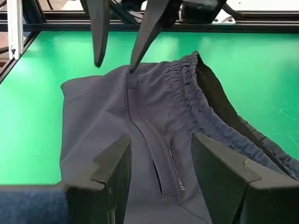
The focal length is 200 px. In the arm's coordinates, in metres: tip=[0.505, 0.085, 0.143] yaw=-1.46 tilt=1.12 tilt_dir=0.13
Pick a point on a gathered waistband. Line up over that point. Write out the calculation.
Gathered waistband: at (192, 102)
Where the gripper would land: (158, 209)
Offset right in the image: about 0.044 m
Offset up in the image: about 0.108 m
Image right, in the arm's axes = (cos(yaw), sin(yaw)) = (cos(-1.46), sin(-1.46)) = (0.111, -0.994)
Image up, in the arm's axes = (-sin(yaw), cos(yaw)) = (0.994, 0.111)
Move = offset right * image right + offset up * image up = 0.044 * (0.111, -0.994) + 0.108 * (0.994, 0.111) = (0.112, -0.032) m
Goal = tip + move = (0.505, 0.085) + (0.112, -0.032) = (0.617, 0.053) m
Distance to move = sqrt(0.112^2 + (-0.032)^2) = 0.116 m
Lined up to begin with (within 0.02 m)? 0.116 >= 0.02, so no
